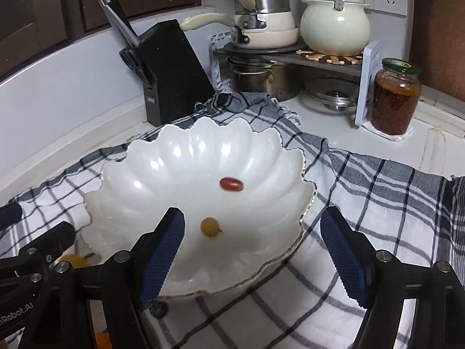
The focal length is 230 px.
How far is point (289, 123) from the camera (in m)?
0.443
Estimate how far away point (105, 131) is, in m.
0.474
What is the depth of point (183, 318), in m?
0.182
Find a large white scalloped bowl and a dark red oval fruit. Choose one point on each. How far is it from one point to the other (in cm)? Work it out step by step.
Large white scalloped bowl: at (179, 168), depth: about 35.4 cm
Dark red oval fruit: at (229, 184), depth: about 31.6 cm
Offset across the image: about 8.6 cm
Depth offset = 35.4 - 31.6 = 3.8 cm
Total distance = sqrt(offset across the image^2 + depth offset^2) = sqrt(8.6^2 + 3.8^2) = 9.4 cm
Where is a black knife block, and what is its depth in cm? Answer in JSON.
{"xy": [179, 83], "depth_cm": 47.1}
